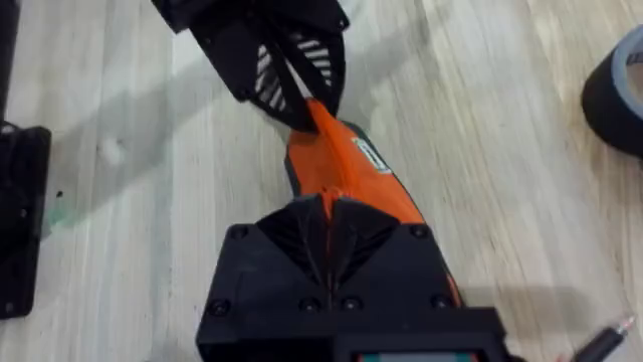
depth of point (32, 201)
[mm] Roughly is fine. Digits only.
383
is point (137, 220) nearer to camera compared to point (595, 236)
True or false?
False
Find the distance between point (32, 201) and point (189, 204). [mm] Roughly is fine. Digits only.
175
